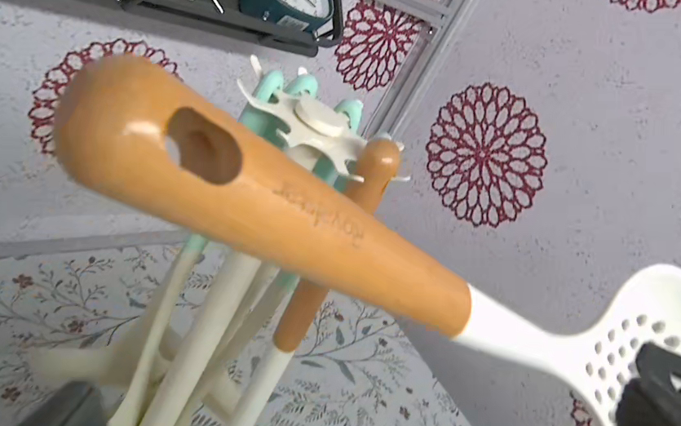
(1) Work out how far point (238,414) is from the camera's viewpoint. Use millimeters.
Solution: Roughly 338 mm from the viewpoint.
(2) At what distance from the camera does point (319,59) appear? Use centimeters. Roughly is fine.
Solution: It's 76 cm away.
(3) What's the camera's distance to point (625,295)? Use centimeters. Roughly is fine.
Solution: Depth: 29 cm.
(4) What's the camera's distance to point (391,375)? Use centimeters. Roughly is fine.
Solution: It's about 79 cm away.
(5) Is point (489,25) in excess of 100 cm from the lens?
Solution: no
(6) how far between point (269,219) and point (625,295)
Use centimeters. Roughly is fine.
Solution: 23 cm or so.
